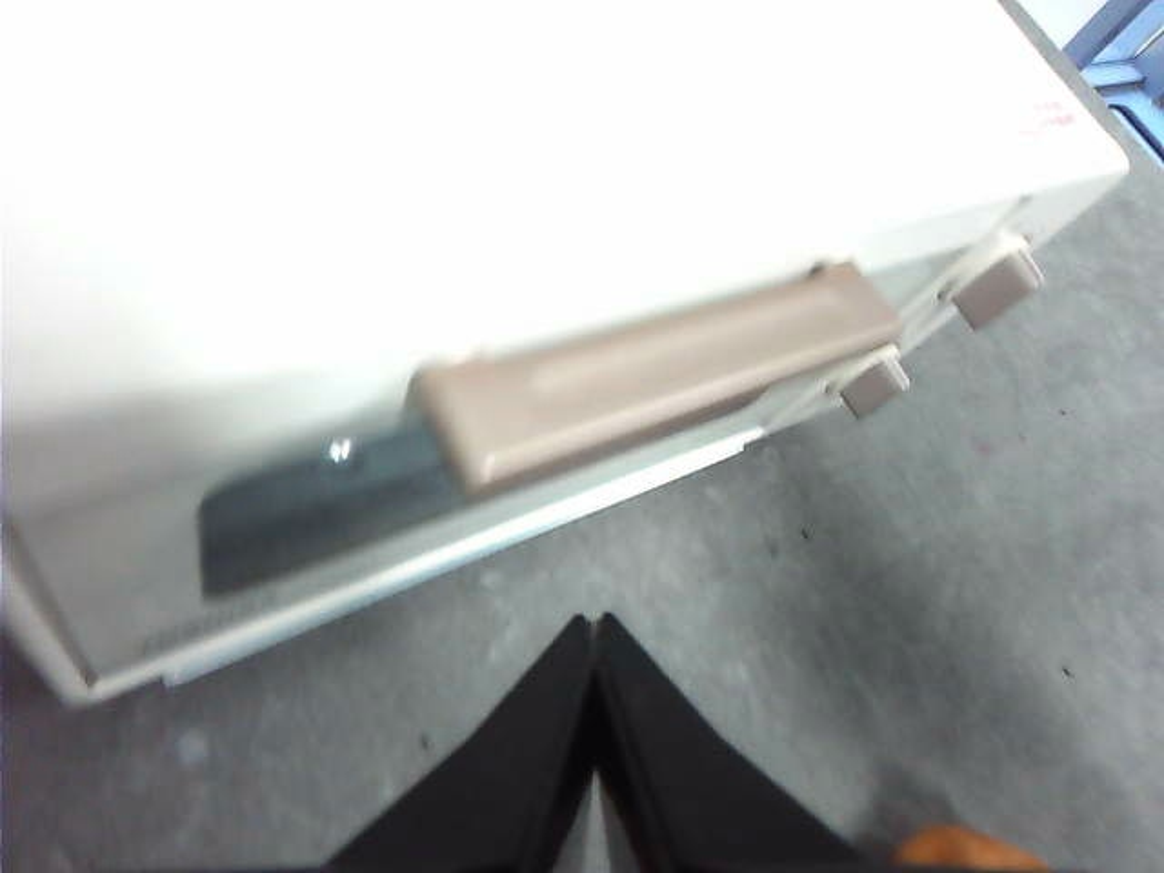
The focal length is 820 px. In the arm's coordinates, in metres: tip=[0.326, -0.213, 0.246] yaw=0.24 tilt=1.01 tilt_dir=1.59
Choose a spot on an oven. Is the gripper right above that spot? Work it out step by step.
Oven: pixel (453, 184)
Spot straight below the gripper: (395, 861)
Error right in the image ~ -0.031 m (as if seen from straight overhead; perspective puts the point's pixel right of the landing spot)
Error up in the image ~ 0.090 m
Image right, in the arm's axes = (cos(yaw), sin(yaw)) = (cos(0.24), sin(0.24)) = (0.971, 0.238)
Image up, in the arm's axes = (-sin(yaw), cos(yaw)) = (-0.238, 0.971)
Move = error right * image right + error up * image up = -0.031 * (0.971, 0.238) + 0.090 * (-0.238, 0.971) = (-0.052, 0.080) m
Target = tip + move = (0.326, -0.213) + (-0.052, 0.080) = (0.274, -0.133) m
Length of the move = sqrt((-0.052)**2 + 0.080**2) = 0.095 m
Lined up (within 0.02 m)? 0.095 >= 0.02, so no
